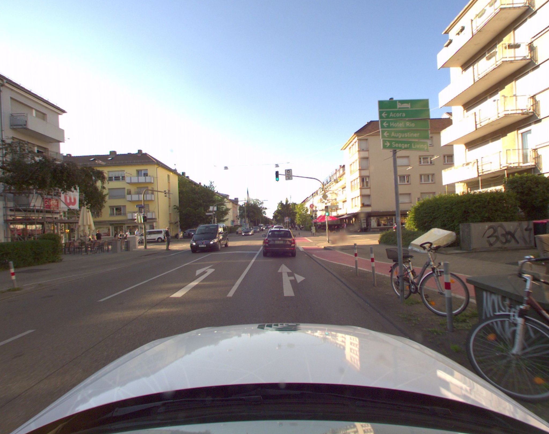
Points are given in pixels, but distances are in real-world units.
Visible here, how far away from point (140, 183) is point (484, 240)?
4327 centimetres

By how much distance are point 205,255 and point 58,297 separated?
8.46 meters

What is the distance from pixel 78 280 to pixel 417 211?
18.2m

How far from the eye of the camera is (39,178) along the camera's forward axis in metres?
13.3

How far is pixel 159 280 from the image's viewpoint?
25.9 feet

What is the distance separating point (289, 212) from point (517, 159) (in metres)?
45.7

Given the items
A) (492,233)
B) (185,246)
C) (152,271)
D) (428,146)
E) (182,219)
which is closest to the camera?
(428,146)

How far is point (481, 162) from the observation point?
17.4 meters

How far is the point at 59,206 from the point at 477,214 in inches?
1049

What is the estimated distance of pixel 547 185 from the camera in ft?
38.2

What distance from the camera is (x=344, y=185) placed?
2027 inches

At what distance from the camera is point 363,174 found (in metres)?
39.1

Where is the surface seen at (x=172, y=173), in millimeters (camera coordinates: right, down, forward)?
(-18866, -7838, 48561)

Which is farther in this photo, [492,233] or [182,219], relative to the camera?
[182,219]

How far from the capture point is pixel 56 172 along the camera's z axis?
43.5 feet

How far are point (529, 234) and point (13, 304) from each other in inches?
675

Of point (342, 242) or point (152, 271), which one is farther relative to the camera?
point (342, 242)

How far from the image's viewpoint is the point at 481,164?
15513mm

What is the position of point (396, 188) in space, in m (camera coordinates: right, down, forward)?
(18.12, -4.18, 38.94)

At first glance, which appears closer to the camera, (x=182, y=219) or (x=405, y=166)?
(x=405, y=166)

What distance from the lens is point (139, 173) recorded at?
44.9m

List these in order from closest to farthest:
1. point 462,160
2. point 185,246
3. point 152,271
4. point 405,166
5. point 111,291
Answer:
point 111,291
point 152,271
point 462,160
point 185,246
point 405,166

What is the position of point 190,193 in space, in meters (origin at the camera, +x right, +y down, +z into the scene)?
(-15.04, -4.19, 47.21)
